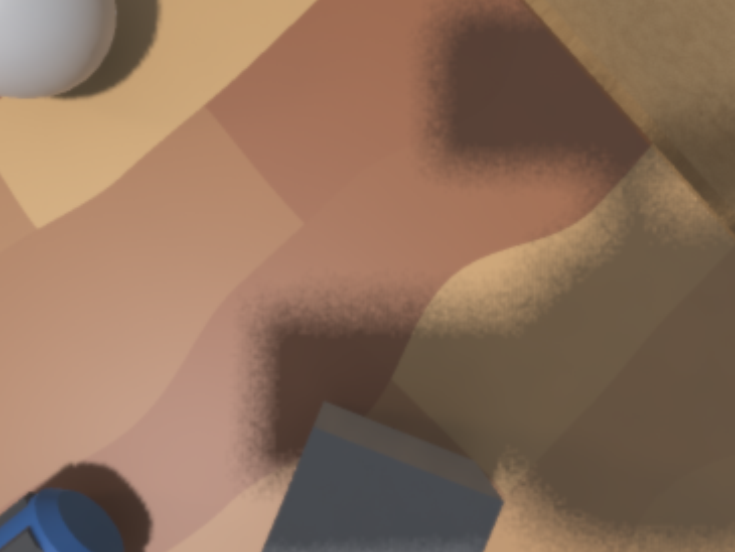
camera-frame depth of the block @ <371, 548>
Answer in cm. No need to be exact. 15 centimetres.
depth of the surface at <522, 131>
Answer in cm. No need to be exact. 19 centimetres.
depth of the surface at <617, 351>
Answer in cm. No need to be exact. 19 centimetres.
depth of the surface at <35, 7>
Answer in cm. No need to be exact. 15 centimetres.
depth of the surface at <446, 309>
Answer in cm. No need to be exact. 19 centimetres.
